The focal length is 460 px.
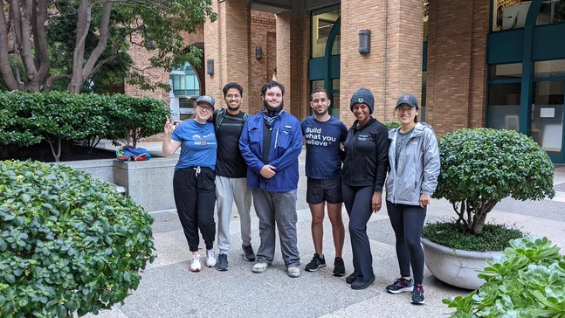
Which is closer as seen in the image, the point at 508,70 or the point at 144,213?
the point at 144,213

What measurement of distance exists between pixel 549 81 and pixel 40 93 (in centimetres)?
1390

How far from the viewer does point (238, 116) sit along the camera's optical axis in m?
5.03

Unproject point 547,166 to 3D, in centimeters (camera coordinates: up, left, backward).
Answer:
(-7, -244, -425)

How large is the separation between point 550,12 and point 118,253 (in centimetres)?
1578

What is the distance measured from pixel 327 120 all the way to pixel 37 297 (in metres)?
3.21

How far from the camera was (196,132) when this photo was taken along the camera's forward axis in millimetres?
4875

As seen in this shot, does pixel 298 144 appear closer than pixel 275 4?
Yes

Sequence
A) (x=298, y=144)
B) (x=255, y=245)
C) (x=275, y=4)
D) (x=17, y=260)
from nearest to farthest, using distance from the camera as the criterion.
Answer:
(x=17, y=260) < (x=298, y=144) < (x=255, y=245) < (x=275, y=4)

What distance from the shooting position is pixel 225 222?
5.00m

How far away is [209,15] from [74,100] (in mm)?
3906

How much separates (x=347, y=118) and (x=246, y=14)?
24.2 feet

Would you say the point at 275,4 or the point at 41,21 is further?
the point at 275,4

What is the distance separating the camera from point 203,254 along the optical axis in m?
5.54

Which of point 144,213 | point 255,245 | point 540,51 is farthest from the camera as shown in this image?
point 540,51

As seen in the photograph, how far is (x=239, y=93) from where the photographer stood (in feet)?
16.2

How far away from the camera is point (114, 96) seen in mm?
8609

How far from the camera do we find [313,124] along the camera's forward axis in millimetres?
4742

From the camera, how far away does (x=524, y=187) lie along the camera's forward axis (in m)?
4.13

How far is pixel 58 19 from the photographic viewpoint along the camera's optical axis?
45.6 feet

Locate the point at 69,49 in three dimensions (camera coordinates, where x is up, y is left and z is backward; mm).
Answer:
(3447, 6703, -14614)

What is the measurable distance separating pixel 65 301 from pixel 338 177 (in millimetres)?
3016

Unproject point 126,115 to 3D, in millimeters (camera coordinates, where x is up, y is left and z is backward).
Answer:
(772, 2793, -8294)
